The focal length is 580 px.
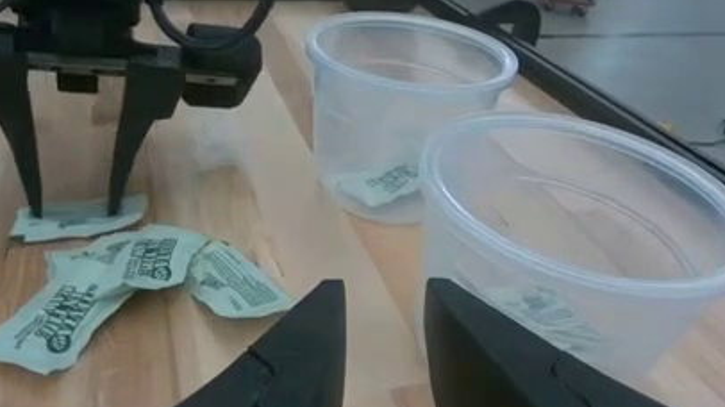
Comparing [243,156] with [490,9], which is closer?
[243,156]

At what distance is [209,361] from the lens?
0.744ft

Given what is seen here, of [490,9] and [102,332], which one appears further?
[490,9]

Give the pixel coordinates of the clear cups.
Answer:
[409, 90]

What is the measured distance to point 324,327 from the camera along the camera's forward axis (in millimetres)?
84

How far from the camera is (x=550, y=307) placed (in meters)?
0.17

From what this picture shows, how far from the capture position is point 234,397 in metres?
0.06

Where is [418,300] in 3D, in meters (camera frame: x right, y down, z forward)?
(0.025, 0.045, 0.272)

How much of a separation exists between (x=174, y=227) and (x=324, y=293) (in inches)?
8.08

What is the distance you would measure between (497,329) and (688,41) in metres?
4.22

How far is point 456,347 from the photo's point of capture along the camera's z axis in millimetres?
89

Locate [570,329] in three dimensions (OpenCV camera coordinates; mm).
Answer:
(61, 37, 176)

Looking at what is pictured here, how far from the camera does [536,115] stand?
0.24m

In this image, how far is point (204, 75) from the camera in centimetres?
32.0

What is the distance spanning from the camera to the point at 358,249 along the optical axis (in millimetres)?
299

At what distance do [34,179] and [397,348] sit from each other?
0.630 feet

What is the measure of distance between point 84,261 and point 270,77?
25.2 cm

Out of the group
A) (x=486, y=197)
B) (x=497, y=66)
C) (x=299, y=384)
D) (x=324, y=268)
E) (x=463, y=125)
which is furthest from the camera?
(x=497, y=66)
